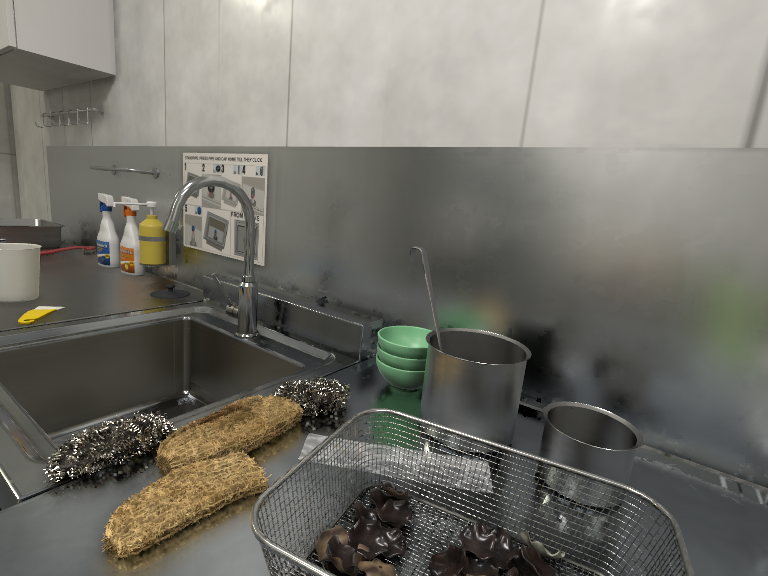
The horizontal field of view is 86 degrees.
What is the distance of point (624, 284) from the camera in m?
0.64

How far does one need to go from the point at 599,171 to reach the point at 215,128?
1.05 meters

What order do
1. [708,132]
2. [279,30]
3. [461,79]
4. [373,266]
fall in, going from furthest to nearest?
[279,30], [373,266], [461,79], [708,132]

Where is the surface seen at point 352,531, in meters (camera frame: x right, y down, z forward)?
(-0.030, 0.234, 0.394)

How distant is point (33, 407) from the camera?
0.86 meters

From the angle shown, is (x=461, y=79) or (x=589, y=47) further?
(x=461, y=79)

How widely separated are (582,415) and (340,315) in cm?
52.1

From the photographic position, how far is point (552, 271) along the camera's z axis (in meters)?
0.70

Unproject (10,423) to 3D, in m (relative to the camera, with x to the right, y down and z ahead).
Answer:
(-0.514, 0.186, 0.565)

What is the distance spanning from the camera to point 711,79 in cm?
55.5

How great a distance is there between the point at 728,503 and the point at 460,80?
0.76 metres

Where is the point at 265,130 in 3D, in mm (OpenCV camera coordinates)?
(-312, -415, 1083)

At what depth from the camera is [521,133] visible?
0.71m

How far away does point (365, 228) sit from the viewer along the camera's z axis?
0.93 m

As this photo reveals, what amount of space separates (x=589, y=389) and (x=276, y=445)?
0.51 m

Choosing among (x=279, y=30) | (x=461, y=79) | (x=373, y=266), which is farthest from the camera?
(x=279, y=30)

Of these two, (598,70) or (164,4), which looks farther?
(164,4)

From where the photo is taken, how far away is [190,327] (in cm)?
110.4

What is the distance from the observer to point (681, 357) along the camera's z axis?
60.8cm

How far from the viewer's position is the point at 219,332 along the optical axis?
1030mm

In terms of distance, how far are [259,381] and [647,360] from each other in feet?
2.53

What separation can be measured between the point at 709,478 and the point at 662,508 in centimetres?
30.0

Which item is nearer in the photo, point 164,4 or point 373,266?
point 373,266
